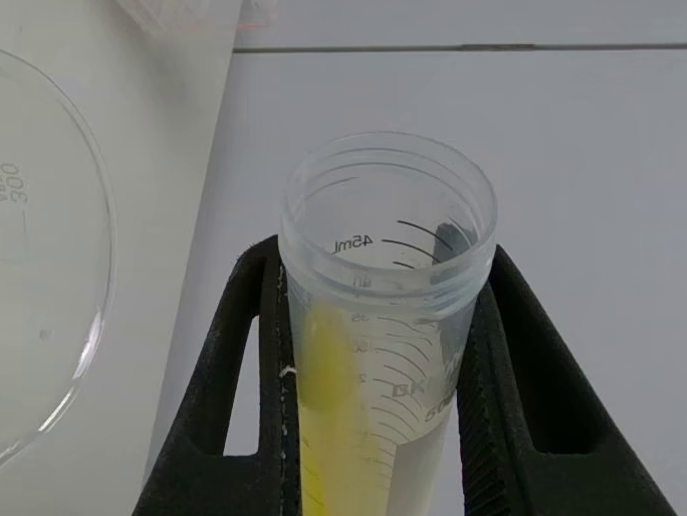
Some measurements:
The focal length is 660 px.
Determine the additional camera distance of the spot at pixel [157, 379] over the spot at pixel [671, 485]. Give it in cm. Roughly is fine. Leave out the unit. 5
Please determine whether the spot at pixel [116, 424] is closer to the camera than the spot at pixel [209, 218]. Yes.
Checking: how far is the spot at pixel [672, 72] from my camera right now in cm? Roughly is fine. Leave out the unit. 38
Depth of the spot at pixel [148, 445] from the viewer in cm? Roughly is fine. Leave out the unit. 38
What's the straight distance from the spot at pixel [116, 424] over to the spot at pixel [209, 218] in cm? Roughly is fine. Leave out the unit. 15
depth of the spot at pixel [358, 81]
Give it in cm. Roughly is fine. Leave out the unit. 43
So how far is the spot at pixel [157, 379] from the spot at pixel [358, 81] in cm? Roughly is fine. Leave out the unit. 23
